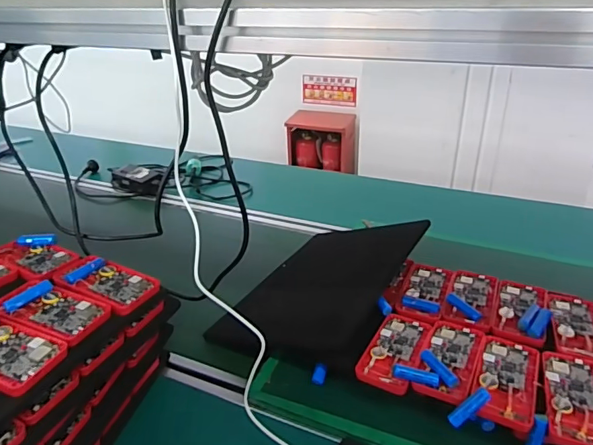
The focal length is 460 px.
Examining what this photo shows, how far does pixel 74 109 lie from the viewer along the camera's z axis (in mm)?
1232

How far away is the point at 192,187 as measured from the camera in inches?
46.33

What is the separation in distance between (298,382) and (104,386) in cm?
23.5

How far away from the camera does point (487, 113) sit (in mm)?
1908

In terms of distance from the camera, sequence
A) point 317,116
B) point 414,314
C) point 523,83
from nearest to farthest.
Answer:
point 414,314 → point 523,83 → point 317,116

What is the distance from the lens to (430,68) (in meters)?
1.950

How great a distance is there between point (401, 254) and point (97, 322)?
431mm

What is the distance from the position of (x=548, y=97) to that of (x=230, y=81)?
1.518 m

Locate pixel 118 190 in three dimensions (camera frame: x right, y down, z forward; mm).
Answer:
(-471, -85, 1209)

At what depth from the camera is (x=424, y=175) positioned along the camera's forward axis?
7.068 feet

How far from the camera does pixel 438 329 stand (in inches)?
24.37

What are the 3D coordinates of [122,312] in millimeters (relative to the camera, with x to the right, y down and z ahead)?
(-195, 100, 520)

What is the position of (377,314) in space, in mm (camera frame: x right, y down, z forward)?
(110, 124, 631)

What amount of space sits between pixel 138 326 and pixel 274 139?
1.911 meters

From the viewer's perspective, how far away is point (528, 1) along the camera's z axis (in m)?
0.321

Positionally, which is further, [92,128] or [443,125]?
[443,125]

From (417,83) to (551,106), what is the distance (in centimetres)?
53.3

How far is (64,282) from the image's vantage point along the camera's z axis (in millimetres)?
557

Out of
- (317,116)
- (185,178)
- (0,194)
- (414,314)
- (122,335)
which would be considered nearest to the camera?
(122,335)

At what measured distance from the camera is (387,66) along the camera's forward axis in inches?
78.36

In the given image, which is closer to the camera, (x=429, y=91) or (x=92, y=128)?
(x=92, y=128)

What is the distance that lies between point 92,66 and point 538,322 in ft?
3.900
